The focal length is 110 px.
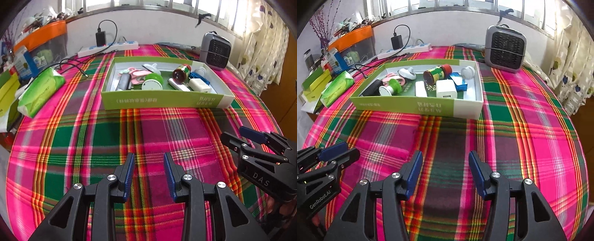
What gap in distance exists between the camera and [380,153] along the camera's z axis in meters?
0.13

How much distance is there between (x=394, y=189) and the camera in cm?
6.0

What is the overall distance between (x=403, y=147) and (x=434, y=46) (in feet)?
1.68

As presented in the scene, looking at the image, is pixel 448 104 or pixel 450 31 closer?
pixel 448 104

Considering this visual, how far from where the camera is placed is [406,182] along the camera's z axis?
0.07 meters

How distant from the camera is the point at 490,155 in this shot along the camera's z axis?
12.9 centimetres

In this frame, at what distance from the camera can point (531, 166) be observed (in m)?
0.11

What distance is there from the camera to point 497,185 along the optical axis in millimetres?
65

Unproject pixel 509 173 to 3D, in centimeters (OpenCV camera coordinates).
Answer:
(7.7, 5.9, 11.1)

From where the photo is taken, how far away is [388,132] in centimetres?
15.5

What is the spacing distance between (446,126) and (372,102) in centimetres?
13.1

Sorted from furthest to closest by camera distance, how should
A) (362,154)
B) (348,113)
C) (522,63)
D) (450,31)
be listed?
(450,31) → (522,63) → (348,113) → (362,154)

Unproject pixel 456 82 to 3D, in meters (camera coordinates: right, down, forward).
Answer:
(0.021, -0.075, 0.197)

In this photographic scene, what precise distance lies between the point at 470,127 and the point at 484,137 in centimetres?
2.6

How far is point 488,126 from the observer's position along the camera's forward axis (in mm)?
155

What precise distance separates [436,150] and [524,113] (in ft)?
0.54

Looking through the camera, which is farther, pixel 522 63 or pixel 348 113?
pixel 522 63

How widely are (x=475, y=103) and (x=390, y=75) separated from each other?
0.689 ft

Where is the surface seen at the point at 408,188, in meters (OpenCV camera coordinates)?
(-0.025, 0.045, 0.068)

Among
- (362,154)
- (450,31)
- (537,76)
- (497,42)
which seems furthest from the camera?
(450,31)

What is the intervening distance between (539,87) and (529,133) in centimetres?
20.7

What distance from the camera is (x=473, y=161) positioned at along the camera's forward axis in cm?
9.9

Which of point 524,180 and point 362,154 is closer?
point 524,180
